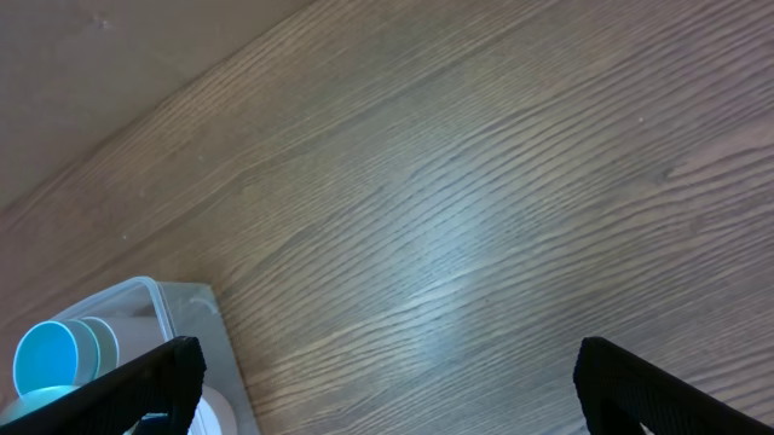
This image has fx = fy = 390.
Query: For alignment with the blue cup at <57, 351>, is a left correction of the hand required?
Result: Yes
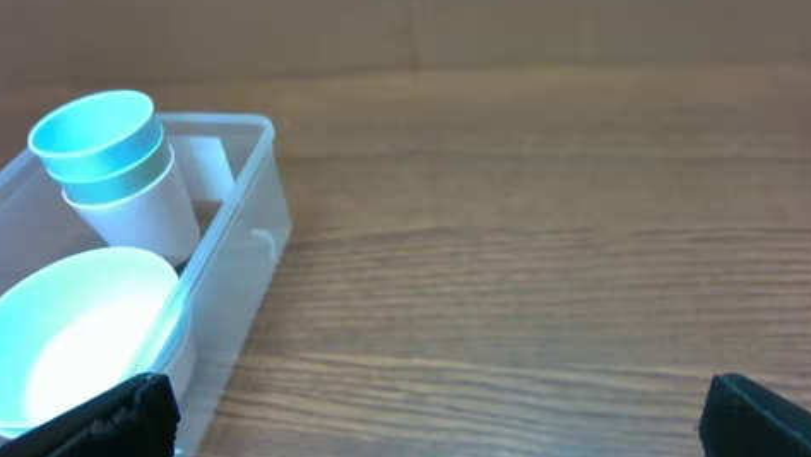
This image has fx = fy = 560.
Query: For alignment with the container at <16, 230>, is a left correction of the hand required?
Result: Yes
